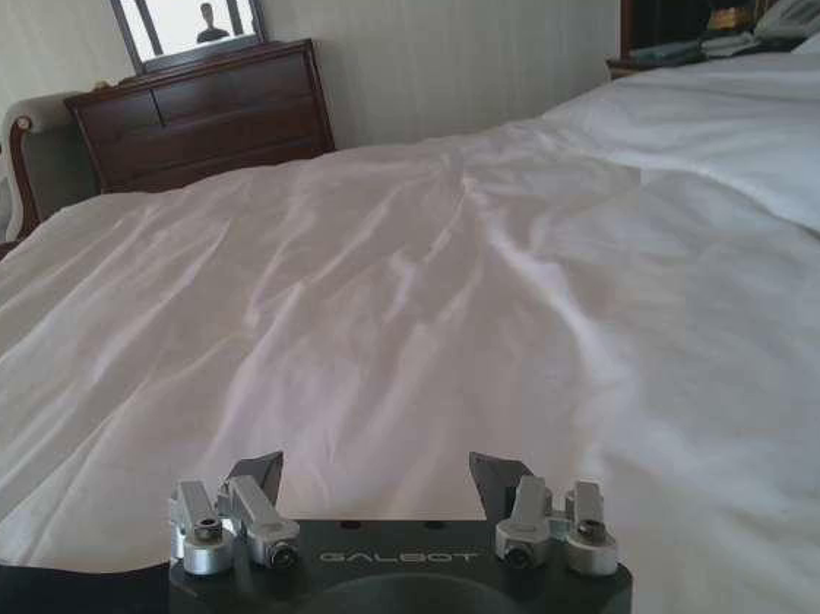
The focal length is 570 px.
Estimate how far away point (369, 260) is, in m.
0.649
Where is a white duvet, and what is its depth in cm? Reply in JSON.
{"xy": [581, 291], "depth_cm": 48.1}
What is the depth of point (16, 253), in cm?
101.5
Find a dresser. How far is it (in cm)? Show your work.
Position in the image: (161, 130)
Edges: (86, 146), (321, 93)
Size in the image = √((321 - 86)² + (146 - 93)²) = 241 px
True size ≈ 110.9 cm
Depth = focal length × true size / size in the image = 570 × 110.9 / 241 = 262.3 cm
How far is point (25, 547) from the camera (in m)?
0.338
